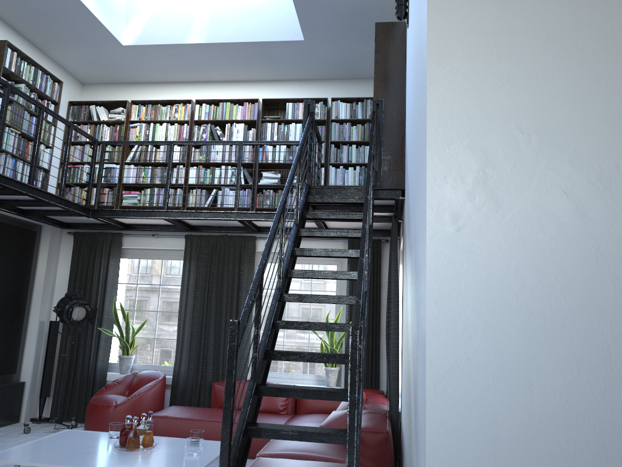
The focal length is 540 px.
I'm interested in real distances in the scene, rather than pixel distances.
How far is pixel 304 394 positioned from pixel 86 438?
3.01 m

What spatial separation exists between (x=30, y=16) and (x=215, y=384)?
15.2 ft

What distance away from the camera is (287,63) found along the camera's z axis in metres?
6.79

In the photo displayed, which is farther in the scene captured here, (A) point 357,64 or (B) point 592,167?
(A) point 357,64

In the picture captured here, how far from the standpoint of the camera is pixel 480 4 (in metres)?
2.18

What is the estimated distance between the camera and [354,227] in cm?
658

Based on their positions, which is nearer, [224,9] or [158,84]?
[224,9]

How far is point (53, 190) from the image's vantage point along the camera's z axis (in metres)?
7.04

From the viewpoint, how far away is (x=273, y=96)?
725cm

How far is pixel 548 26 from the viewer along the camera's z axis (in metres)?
2.12

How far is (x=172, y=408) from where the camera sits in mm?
5892

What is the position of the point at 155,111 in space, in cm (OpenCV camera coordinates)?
(-207, -133, 716)

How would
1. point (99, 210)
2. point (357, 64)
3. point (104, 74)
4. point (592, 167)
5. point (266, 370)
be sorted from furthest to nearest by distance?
point (104, 74)
point (357, 64)
point (99, 210)
point (266, 370)
point (592, 167)

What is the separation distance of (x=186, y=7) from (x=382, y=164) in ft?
11.3

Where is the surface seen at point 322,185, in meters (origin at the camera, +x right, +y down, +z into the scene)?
(0.14, -0.33, 6.61)

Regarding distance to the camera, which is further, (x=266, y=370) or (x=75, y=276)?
(x=75, y=276)

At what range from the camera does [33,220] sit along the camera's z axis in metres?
6.66

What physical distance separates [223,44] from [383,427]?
4575mm

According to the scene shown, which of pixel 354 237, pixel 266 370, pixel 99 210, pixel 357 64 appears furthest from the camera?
pixel 357 64

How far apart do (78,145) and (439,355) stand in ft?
21.4

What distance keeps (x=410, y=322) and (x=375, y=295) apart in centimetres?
327

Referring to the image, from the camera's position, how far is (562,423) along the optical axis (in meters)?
1.83

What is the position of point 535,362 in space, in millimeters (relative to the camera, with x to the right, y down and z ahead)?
(784, 527, 1881)
